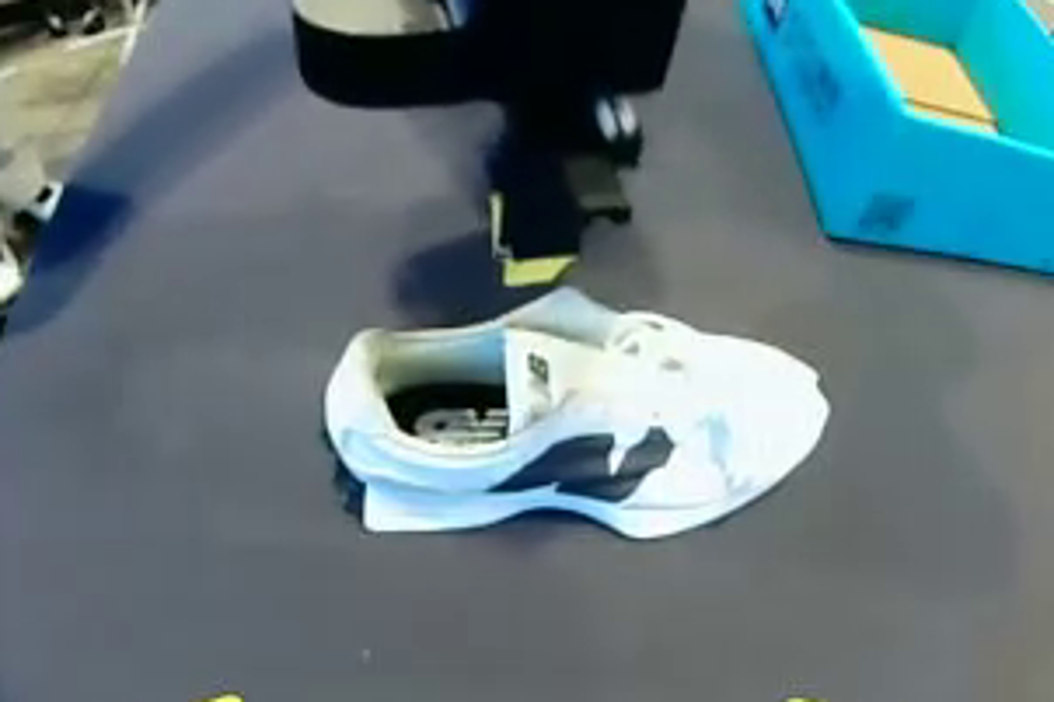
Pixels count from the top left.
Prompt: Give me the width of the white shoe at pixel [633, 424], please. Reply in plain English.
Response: I'd say 119 millimetres.

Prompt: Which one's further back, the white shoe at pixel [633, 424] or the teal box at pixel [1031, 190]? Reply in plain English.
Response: The teal box.

